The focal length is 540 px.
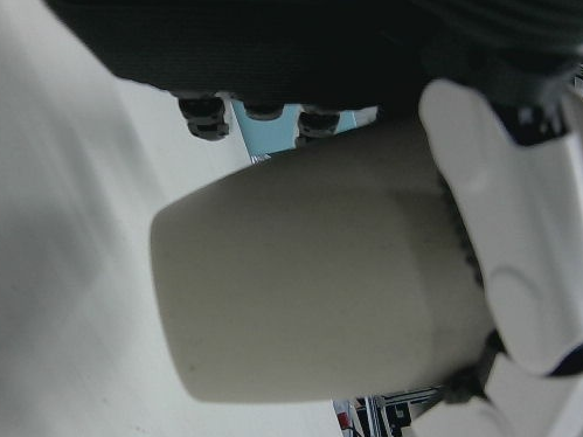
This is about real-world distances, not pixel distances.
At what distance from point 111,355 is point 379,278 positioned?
0.151 meters

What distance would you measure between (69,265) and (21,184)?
0.036 metres

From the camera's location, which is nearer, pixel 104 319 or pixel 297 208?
pixel 297 208

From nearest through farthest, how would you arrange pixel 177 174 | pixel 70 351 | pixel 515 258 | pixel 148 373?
pixel 515 258 < pixel 70 351 < pixel 148 373 < pixel 177 174

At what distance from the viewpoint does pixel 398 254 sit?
0.107 meters

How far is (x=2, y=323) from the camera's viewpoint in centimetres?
16.3

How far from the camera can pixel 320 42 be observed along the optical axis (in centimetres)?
8.6

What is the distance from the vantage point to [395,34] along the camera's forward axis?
0.084m

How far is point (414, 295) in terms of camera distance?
10.6 centimetres

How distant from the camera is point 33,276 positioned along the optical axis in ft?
0.599

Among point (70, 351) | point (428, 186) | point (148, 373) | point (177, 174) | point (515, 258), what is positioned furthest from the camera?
point (177, 174)

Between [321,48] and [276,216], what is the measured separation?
0.040m

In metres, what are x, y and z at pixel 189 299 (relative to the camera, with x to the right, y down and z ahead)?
(-0.022, 0.018, 0.118)

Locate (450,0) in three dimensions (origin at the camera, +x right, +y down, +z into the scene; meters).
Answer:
(0.019, -0.026, 0.066)

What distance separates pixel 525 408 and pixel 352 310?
35 mm

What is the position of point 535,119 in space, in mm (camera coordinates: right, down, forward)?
(34, -14, 77)

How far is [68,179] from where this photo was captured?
0.220 m

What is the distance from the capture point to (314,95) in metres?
0.095

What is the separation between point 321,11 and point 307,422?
1.731 feet

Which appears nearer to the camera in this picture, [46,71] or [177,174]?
[46,71]

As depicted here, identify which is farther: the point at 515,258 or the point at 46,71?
the point at 46,71

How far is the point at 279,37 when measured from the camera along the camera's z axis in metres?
0.085

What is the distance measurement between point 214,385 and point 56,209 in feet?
0.393
